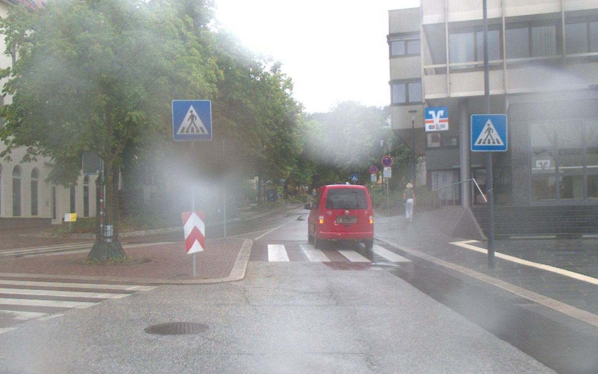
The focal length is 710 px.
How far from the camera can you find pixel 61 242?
81.4 ft

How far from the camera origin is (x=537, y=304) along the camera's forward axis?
10364 mm

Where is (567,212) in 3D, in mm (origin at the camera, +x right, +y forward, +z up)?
(8376, 22181, -760)

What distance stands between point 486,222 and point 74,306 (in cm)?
1541

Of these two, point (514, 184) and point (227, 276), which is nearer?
point (227, 276)

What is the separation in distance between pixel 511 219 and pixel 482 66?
42.3 feet

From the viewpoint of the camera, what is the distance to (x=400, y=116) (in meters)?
54.2

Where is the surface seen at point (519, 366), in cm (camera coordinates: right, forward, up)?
(207, 665, -161)

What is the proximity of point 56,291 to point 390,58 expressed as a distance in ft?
149

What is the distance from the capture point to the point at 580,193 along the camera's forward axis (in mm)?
27536

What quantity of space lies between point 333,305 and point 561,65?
25.7 metres

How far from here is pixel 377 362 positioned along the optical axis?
678cm

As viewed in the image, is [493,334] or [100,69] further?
[100,69]

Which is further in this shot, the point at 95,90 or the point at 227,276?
the point at 95,90

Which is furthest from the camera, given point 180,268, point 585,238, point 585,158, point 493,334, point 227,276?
point 585,158

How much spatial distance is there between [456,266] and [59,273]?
8.39 meters

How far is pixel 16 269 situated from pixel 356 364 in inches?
419

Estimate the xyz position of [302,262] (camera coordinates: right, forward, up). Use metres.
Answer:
(0.08, 16.60, -1.70)

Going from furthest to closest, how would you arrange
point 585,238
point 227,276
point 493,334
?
1. point 585,238
2. point 227,276
3. point 493,334

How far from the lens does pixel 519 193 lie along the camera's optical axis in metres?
27.9

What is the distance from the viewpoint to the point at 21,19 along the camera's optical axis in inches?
578

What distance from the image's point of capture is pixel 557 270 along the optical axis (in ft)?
44.9

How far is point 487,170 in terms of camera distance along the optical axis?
2063 inches
